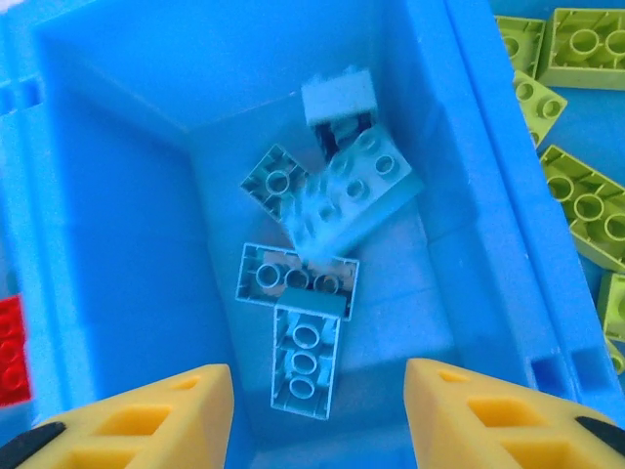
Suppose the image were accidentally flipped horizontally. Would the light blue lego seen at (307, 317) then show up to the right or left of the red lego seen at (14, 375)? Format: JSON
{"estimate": "left"}
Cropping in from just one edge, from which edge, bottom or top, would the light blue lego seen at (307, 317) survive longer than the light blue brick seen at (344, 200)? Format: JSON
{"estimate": "top"}
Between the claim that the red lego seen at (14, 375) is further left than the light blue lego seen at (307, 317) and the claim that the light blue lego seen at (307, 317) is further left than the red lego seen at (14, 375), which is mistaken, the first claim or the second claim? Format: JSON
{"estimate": "the second claim"}
